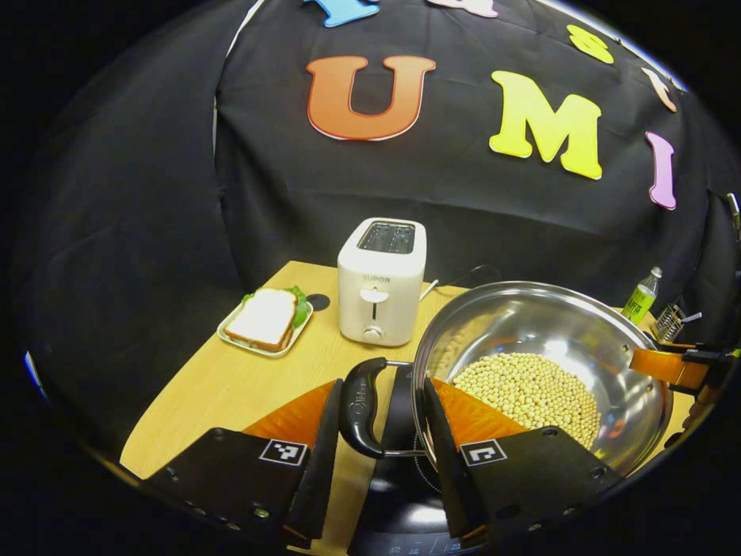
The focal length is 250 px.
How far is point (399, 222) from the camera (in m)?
0.463
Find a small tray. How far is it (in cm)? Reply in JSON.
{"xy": [236, 343], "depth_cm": 32.0}
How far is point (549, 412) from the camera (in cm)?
16.1
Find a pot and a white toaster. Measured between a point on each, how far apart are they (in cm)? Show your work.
Pot: pixel (507, 316), depth ≈ 22.6 cm
White toaster: pixel (380, 259), depth ≈ 31.4 cm
Difference in the image plane ≈ 14.4 cm
Depth difference = 31.4 − 22.6 = 8.8 cm
Straight-line distance = √(difference in the image plane² + depth difference²) = √(14.4² + 8.8²) = 16.9 cm
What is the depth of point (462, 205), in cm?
57.5
